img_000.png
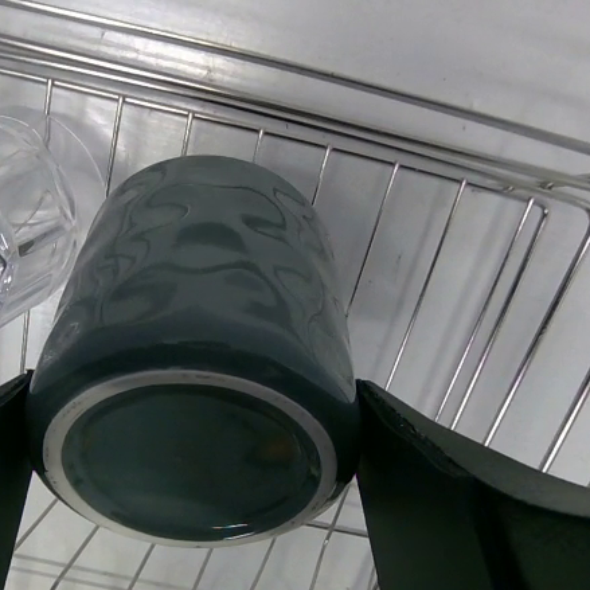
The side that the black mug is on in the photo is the left.
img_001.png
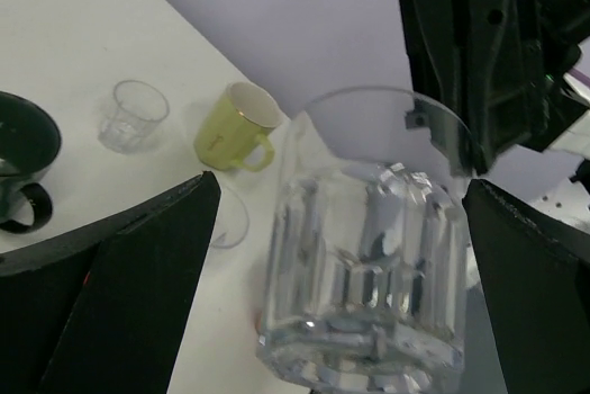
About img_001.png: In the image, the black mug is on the left.
